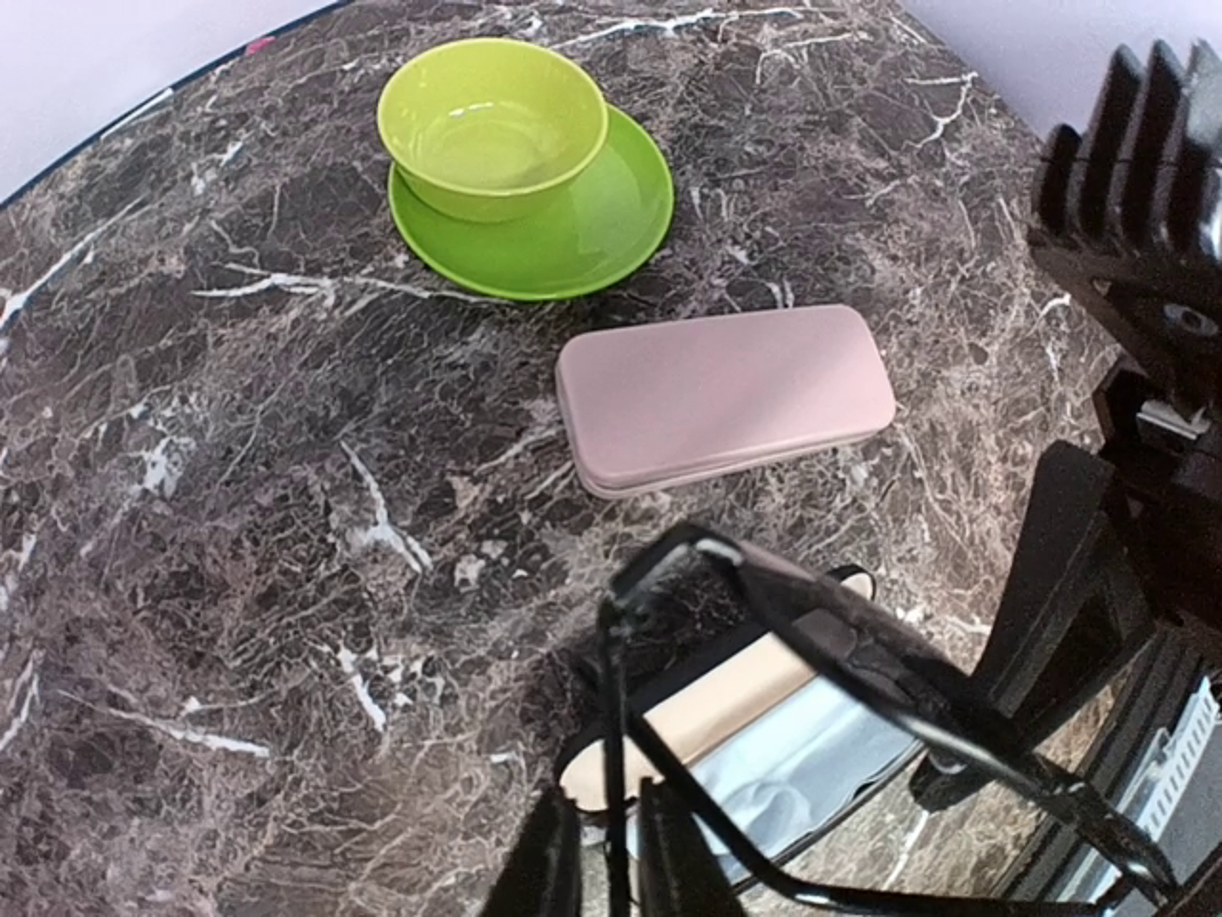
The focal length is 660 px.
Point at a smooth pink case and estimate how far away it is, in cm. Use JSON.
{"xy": [673, 402], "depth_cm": 28.4}
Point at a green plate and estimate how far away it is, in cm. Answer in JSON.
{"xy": [596, 234], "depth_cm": 32.8}
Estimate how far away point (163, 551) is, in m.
0.257
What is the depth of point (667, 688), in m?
0.231
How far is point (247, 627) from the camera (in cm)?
25.6
